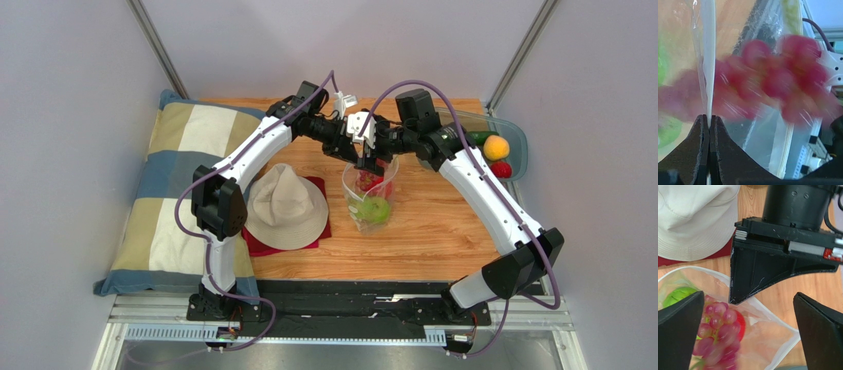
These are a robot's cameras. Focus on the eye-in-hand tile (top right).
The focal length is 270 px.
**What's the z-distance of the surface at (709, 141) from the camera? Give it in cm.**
About 10.7 centimeters

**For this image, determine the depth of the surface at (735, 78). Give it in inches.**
About 4.9 inches

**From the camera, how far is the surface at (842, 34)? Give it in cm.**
About 87.2 centimeters

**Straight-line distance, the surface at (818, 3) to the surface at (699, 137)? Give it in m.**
About 0.794 meters

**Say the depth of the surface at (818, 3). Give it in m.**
About 0.816 meters

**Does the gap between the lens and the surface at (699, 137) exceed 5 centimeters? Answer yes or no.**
Yes

